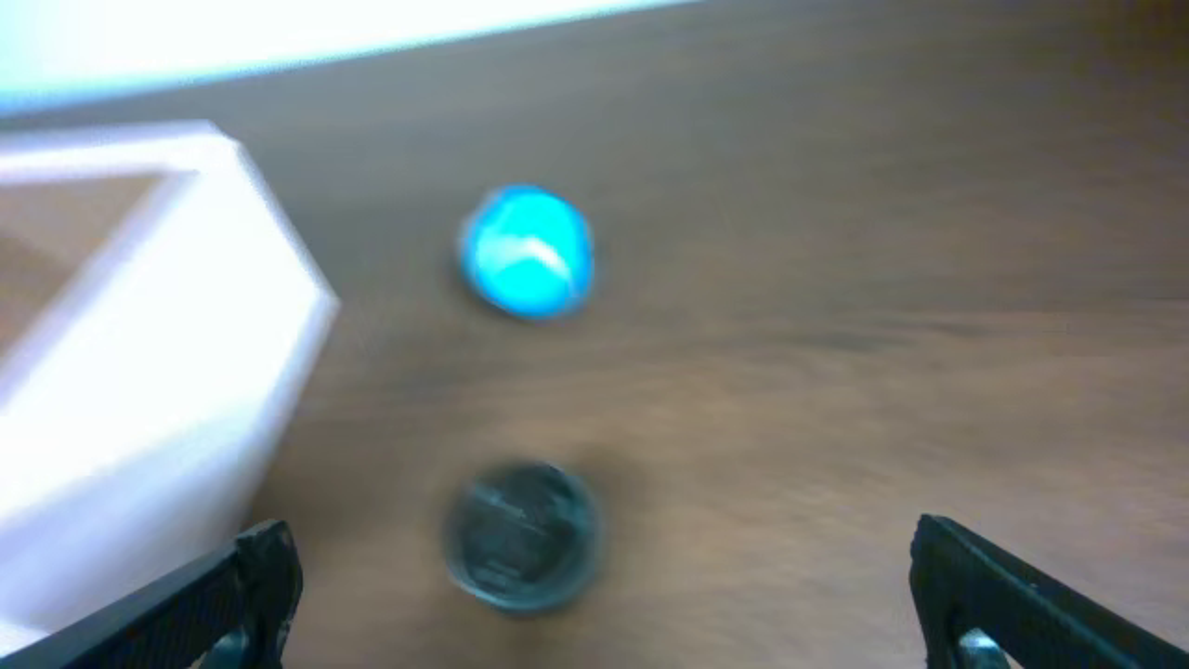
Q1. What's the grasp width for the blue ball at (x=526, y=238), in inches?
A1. 2.4

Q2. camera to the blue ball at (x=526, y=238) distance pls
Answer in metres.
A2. 0.268

